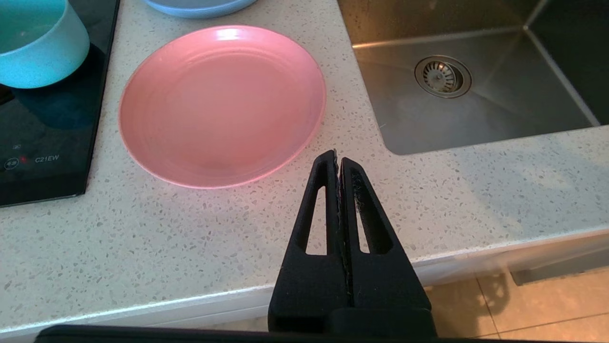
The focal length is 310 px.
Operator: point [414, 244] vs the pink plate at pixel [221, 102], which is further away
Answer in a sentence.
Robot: The more distant is the pink plate at pixel [221, 102].
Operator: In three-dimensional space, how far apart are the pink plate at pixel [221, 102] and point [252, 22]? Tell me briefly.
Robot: Best guess: 12.4 centimetres.
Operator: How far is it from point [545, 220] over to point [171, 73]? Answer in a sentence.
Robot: I get 39.2 centimetres.
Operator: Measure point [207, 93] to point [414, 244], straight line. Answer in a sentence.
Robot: That's roughly 25.6 centimetres.
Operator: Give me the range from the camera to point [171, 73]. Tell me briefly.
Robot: 33.9 centimetres or so.
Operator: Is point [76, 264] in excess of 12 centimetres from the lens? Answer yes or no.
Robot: yes
